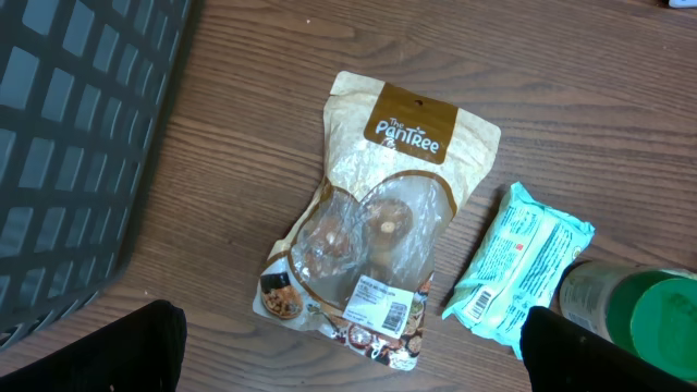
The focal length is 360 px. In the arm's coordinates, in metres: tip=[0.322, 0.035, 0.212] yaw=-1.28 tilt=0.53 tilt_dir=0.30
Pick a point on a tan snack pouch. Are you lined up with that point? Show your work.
Tan snack pouch: at (410, 147)
Where the gripper would land: (349, 257)
Error right in the image ≈ 0.048 m
Error up in the image ≈ 0.089 m
Image right, in the arm's axes = (cos(yaw), sin(yaw)) = (cos(-1.28), sin(-1.28)) = (0.287, -0.958)
Image up, in the arm's axes = (-sin(yaw), cos(yaw)) = (0.958, 0.287)
Move = error right × image right + error up × image up = 0.048 × (0.287, -0.958) + 0.089 × (0.958, 0.287) = (0.099, -0.020) m
Goal = tip + move = (0.322, 0.035) + (0.099, -0.020) = (0.421, 0.015) m
Length of the move = √(0.099² + (-0.020)²) = 0.101 m
Lined up (within 0.02 m)? 0.101 ≥ 0.02, so no
